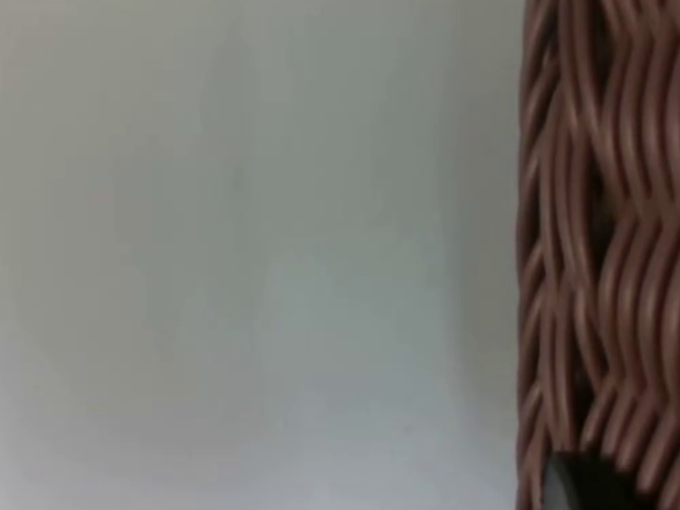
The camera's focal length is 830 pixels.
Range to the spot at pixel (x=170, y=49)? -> 244 mm.
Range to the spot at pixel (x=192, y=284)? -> 249 mm.
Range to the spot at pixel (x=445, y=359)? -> 286 mm.
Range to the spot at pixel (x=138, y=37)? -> 240 mm.
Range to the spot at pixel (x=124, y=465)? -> 243 mm.
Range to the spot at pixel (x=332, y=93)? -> 265 mm.
